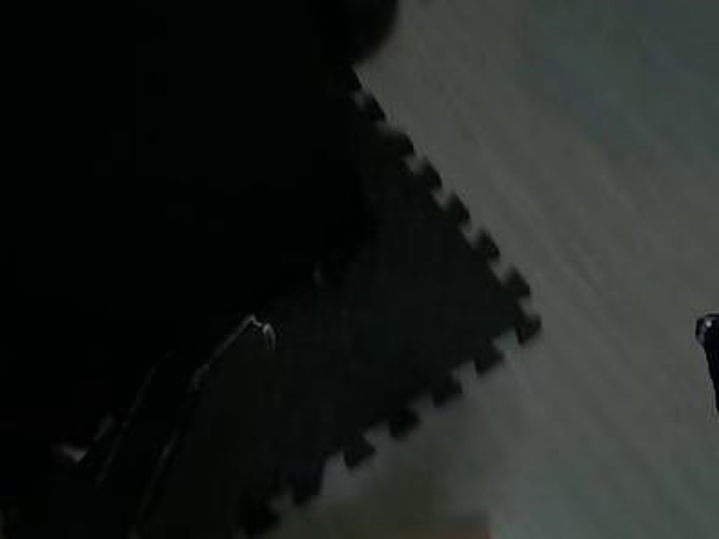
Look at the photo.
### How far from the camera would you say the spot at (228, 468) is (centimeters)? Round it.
9 cm

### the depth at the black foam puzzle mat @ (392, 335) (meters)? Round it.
0.77 m

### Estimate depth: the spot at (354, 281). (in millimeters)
800 mm

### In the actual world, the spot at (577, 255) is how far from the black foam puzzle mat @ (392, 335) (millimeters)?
215 mm

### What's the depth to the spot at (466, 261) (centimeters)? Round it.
78 cm

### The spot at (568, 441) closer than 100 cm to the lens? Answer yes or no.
Yes

